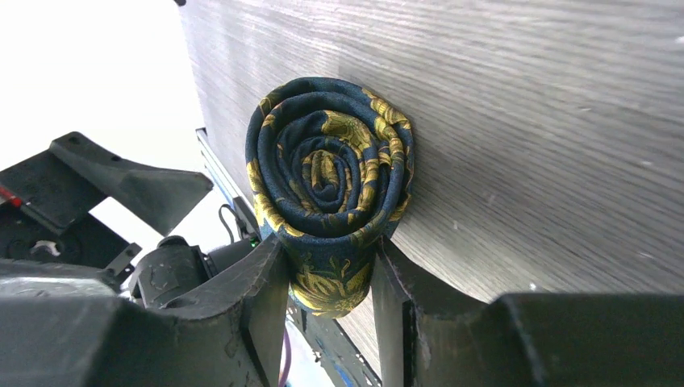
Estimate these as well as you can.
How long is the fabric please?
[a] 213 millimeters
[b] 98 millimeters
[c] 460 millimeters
[b] 98 millimeters
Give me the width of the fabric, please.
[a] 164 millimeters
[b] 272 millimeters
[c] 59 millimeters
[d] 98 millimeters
[c] 59 millimeters
